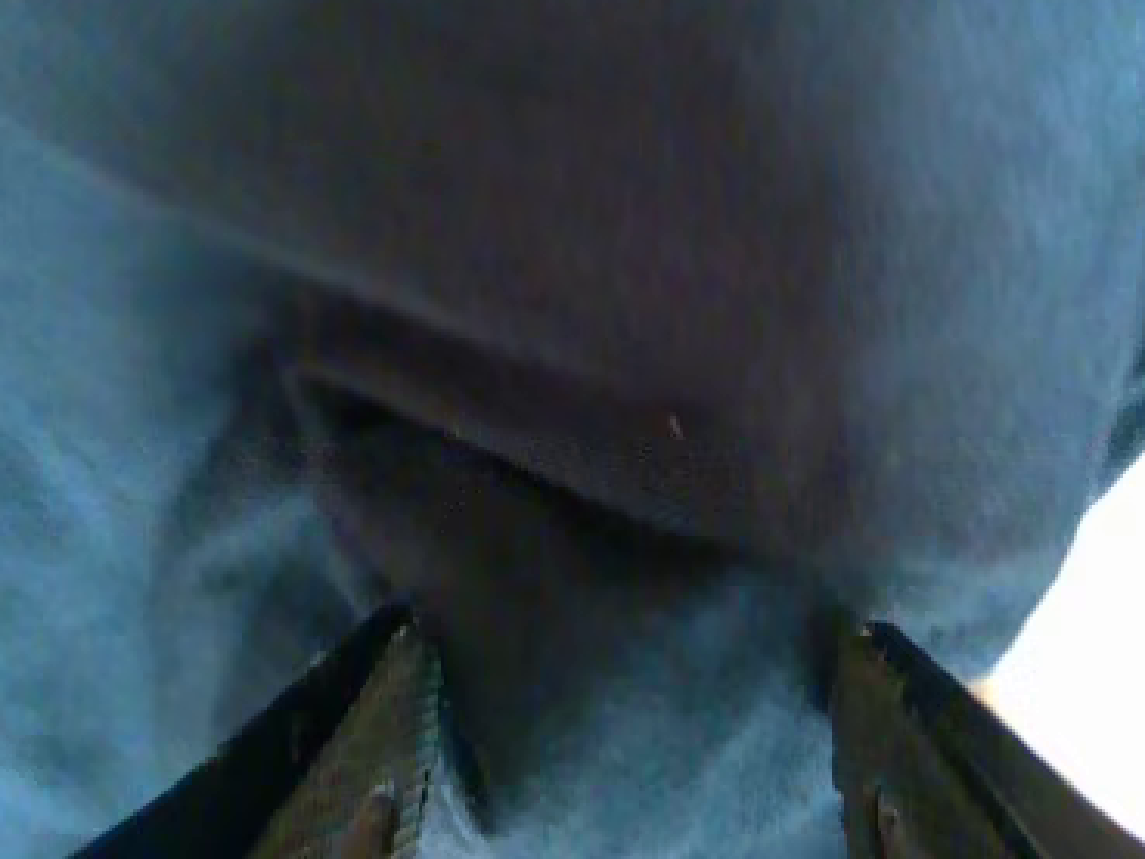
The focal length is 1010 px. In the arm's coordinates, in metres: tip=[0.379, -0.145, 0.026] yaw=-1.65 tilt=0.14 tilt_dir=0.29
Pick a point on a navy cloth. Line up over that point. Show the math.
Navy cloth: at (553, 187)
Where the gripper would land: (633, 659)
Error right in the picture ≈ -0.007 m
Error up in the picture ≈ 0.043 m
Picture right, in the arm's axes = (cos(yaw), sin(yaw)) = (cos(-1.65), sin(-1.65)) = (-0.079, -0.997)
Picture up, in the arm's axes = (-sin(yaw), cos(yaw)) = (0.997, -0.079)
Move = error right · picture right + error up · picture up = -0.007 · (-0.079, -0.997) + 0.043 · (0.997, -0.079) = (0.043, 0.004) m
Target = tip + move = (0.379, -0.145) + (0.043, 0.004) = (0.422, -0.141) m
Length of the move = √(0.043² + 0.004²) = 0.043 m
Lined up already (within 0.02 m)? 0.043 ≥ 0.02, so no
